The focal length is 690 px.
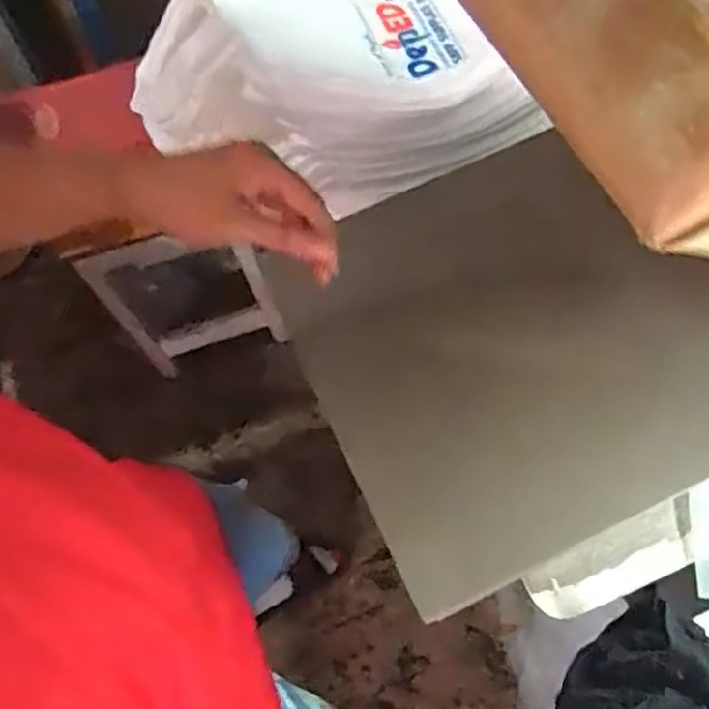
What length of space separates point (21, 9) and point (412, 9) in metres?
1.286

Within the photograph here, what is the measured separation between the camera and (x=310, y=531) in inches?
55.54

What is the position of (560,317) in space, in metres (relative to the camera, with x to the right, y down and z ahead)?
(0.182, -0.032, 0.591)

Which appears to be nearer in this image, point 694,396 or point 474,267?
point 694,396

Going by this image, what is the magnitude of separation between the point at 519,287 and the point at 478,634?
2.994ft

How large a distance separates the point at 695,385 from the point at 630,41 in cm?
42.8

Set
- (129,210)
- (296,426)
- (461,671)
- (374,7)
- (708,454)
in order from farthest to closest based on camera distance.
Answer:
(296,426) > (461,671) > (374,7) > (708,454) > (129,210)

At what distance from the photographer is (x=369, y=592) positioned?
53.26 inches

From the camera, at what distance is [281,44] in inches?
29.59

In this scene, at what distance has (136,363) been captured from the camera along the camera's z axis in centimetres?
168.0

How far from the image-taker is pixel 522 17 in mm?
216

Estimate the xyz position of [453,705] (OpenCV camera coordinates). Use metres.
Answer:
(0.185, 0.665, 1.228)

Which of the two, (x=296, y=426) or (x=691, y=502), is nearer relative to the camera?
(x=691, y=502)

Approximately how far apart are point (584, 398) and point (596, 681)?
23.7 cm

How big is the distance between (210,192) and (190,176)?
0.016m

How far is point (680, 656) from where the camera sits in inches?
19.56

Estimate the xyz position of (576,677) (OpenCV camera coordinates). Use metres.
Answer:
(0.185, 0.272, 0.535)

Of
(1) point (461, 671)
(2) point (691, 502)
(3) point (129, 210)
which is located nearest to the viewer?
(3) point (129, 210)

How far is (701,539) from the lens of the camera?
1.940ft

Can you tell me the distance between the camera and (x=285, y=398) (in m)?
1.643

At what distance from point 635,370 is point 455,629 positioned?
913mm

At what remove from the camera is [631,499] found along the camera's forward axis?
0.510m

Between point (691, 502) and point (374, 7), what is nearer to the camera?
point (691, 502)
